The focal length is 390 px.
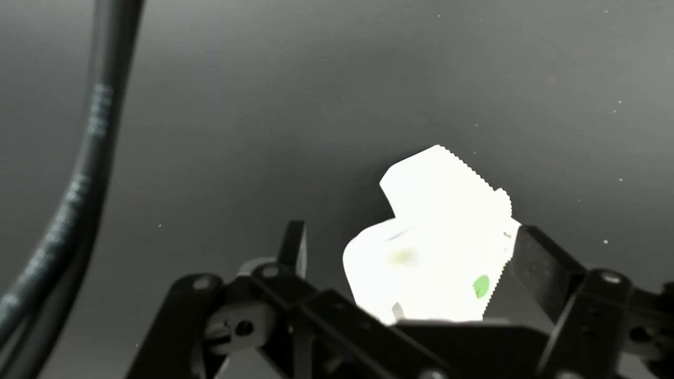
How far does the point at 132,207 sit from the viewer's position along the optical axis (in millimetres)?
275

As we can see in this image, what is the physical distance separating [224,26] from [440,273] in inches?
8.32

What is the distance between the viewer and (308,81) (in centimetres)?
24.4

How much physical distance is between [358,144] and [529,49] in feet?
0.384

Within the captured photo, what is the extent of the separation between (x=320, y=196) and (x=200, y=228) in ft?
0.295

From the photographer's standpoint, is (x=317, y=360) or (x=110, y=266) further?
(x=110, y=266)

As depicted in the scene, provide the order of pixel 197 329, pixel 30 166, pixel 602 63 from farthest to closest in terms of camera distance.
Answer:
pixel 30 166, pixel 602 63, pixel 197 329

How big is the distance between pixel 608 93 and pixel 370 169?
152 millimetres

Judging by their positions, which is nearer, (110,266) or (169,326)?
(169,326)

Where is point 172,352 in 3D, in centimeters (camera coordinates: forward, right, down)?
(8.3, -3.6, 3.4)

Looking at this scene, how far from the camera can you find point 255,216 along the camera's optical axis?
0.271m

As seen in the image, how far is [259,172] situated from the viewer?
0.262 m

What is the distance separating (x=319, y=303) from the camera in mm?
93

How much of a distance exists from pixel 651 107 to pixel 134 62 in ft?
1.062

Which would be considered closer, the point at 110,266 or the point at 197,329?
the point at 197,329

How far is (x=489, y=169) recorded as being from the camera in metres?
0.253

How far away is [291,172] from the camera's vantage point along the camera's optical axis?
0.857ft

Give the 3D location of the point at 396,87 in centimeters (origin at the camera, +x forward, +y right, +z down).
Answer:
(24.2, 3.6, -6.5)

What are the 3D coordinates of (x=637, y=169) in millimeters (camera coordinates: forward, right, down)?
(248, 191, -14)

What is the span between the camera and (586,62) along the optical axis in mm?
232

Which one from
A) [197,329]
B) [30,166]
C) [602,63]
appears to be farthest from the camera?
[30,166]

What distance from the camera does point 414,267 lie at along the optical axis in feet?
0.851

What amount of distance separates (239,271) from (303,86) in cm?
13.8
